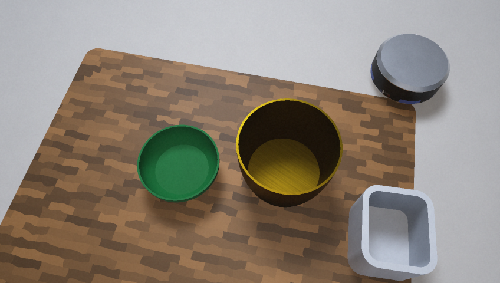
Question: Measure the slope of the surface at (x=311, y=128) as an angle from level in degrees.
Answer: 83

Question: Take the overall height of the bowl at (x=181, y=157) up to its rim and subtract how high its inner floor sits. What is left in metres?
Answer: 0.022

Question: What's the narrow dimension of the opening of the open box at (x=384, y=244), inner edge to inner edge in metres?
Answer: 0.053

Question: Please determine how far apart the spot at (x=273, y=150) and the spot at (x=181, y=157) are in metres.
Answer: 0.103

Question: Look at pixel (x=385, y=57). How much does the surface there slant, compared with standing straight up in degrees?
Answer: 90

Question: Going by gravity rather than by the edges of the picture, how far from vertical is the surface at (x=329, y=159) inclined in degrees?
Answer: 8

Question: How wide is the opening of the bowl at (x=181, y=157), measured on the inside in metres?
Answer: 0.082

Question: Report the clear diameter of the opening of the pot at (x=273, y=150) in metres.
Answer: 0.096

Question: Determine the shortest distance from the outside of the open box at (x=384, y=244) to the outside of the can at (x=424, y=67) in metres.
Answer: 0.128

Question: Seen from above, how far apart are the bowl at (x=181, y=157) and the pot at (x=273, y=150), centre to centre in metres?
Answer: 0.112

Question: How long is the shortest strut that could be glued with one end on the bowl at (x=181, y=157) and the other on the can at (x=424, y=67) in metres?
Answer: 0.210

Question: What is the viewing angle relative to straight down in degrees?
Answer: 26

